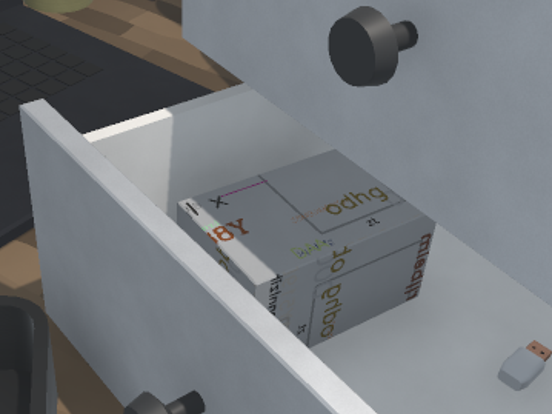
Q1. How far apart, point to point, are the USB stick at x=525, y=365 and the box at x=314, y=243? Give it in meters. Digits only.
A1. 0.134

Q2. So how far away from us is the USB stick at x=525, y=365 in this picture? Give it in meters. Digits only.
A2. 0.460

Q3. For this image, determine the depth of the box at x=314, y=243. Give it in meters. Digits only.
A3. 0.438

